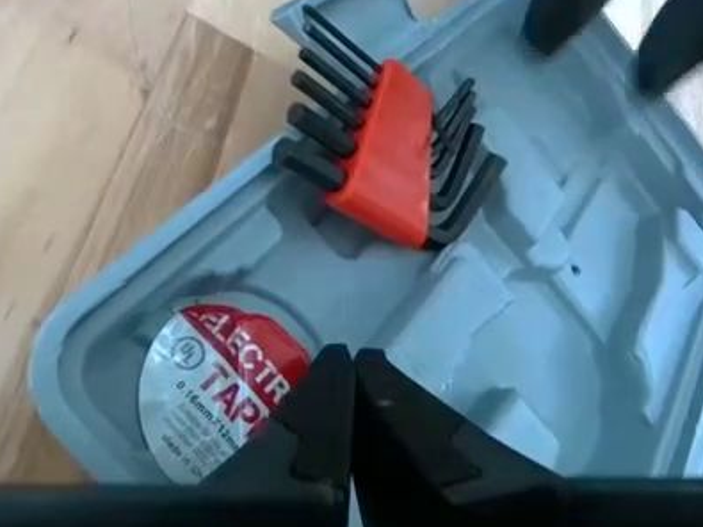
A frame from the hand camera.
Say which is more distant from the camera: point (559, 202) or the red hex key holder at (390, 152).
Answer:
point (559, 202)
If you measured straight from the red hex key holder at (390, 152) to point (655, 328) with a ruler, what would you get? Use millimeters. Just the number.
Answer:
101
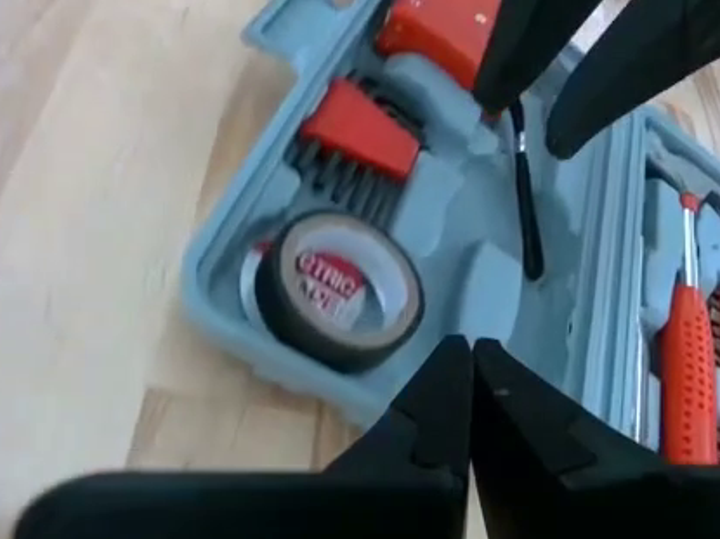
Say which is more distant from the camera: point (708, 108) or the small tape roll at (335, 290).
Answer:
point (708, 108)
If you measured straight from the small tape roll at (335, 290) to point (335, 271) with a ruler, what would you get? Use millimeters. Just the number.
Answer:
6
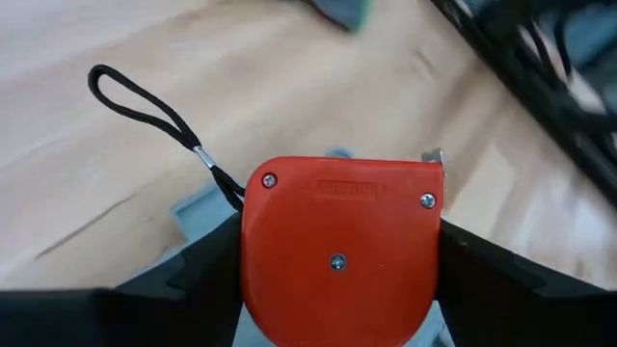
Say which is more distant from the camera: point (516, 149) or the red tape measure at (336, 240).
Answer:
point (516, 149)
If you measured straight from the red tape measure at (336, 240) to the housing at (253, 240) with a ruler, what would you get? Use millimeters. Just the number.
Answer:
23
